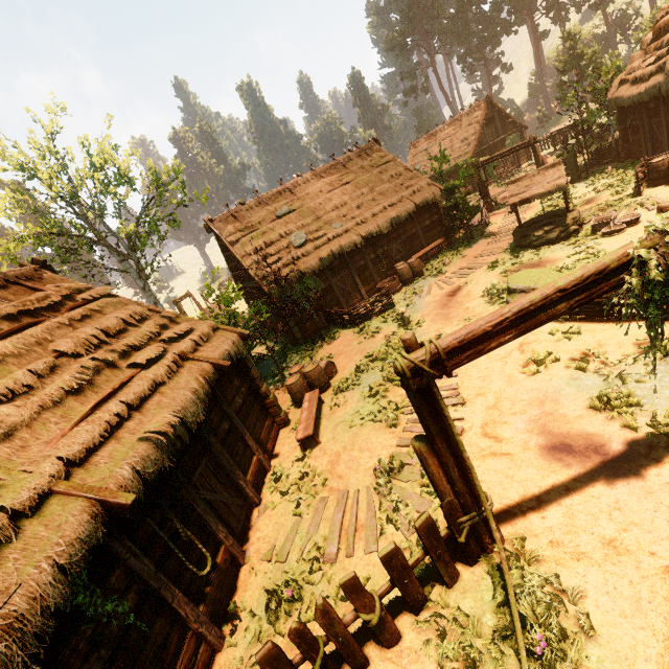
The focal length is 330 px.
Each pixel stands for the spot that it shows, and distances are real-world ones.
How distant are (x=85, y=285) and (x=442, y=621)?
1137 cm

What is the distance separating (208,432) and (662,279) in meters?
8.09

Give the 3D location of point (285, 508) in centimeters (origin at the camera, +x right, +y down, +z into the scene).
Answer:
(-113, 406, 780)

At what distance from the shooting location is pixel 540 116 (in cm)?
4478

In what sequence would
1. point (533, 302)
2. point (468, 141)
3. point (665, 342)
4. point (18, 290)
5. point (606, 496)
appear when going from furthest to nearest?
point (468, 141), point (18, 290), point (665, 342), point (606, 496), point (533, 302)

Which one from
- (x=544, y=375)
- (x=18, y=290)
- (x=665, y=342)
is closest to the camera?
(x=665, y=342)

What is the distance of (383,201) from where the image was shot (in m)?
19.5

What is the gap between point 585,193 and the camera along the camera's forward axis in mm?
17688

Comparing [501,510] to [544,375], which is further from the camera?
[544,375]

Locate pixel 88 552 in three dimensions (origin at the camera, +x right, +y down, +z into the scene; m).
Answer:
(-3.37, 2.99, 4.59)

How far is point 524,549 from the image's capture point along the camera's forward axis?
4945 millimetres

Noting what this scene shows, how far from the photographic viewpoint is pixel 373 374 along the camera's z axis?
1134 cm

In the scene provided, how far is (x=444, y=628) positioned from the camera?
4.54 metres

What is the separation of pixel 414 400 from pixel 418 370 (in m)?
0.47

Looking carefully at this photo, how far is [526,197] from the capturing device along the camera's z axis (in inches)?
532

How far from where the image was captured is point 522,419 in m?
7.21

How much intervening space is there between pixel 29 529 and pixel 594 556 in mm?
7301

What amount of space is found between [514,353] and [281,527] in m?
7.41

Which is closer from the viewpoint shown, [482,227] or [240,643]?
[240,643]

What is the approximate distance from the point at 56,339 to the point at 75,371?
1450 millimetres

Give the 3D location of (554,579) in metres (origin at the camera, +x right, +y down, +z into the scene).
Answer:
(2.91, 3.24, 4.43)

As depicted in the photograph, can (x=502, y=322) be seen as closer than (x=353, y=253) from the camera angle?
Yes

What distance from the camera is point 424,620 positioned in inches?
185
